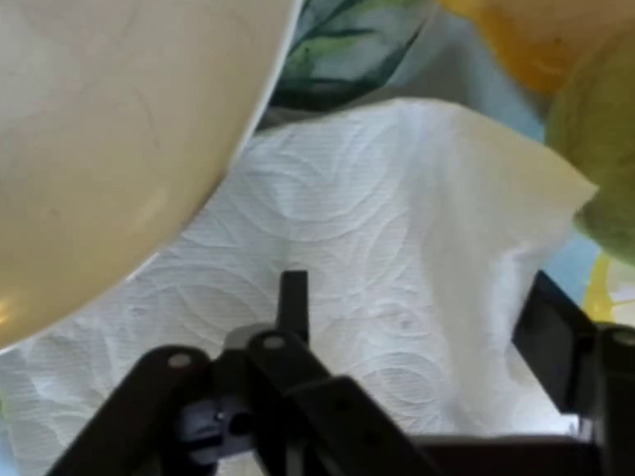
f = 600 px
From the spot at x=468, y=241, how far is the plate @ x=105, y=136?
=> 0.095 m.
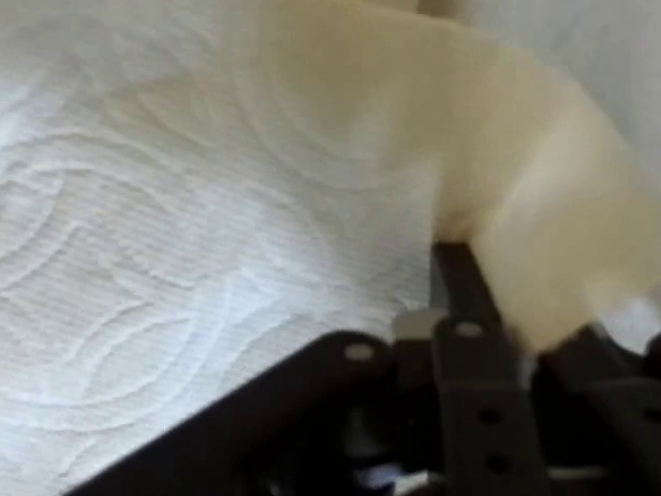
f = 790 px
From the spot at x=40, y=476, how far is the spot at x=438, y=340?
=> 0.101 m.
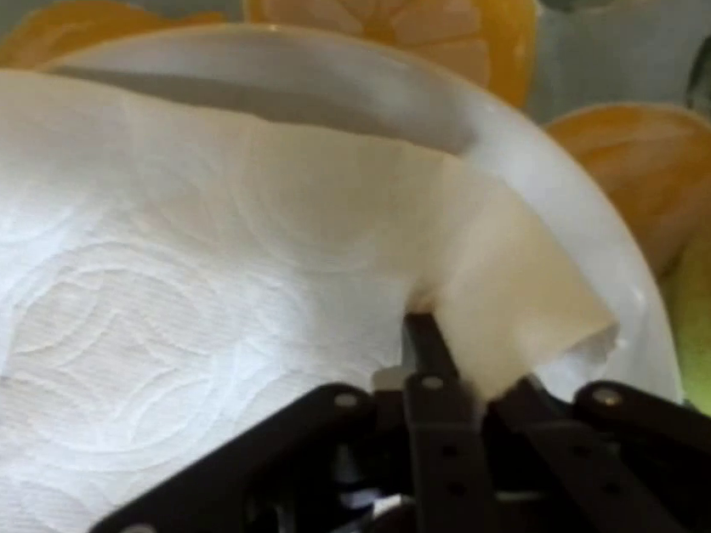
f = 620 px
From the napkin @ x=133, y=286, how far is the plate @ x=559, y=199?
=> 0.113 m.
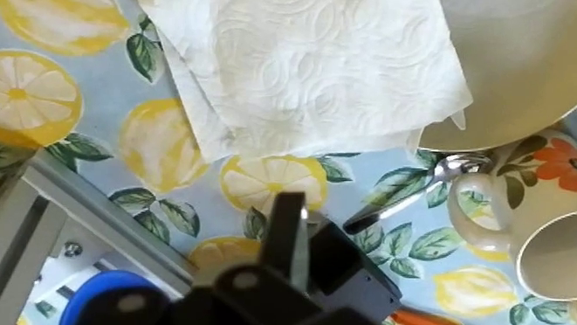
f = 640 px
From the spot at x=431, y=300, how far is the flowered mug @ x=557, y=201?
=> 0.209 m.
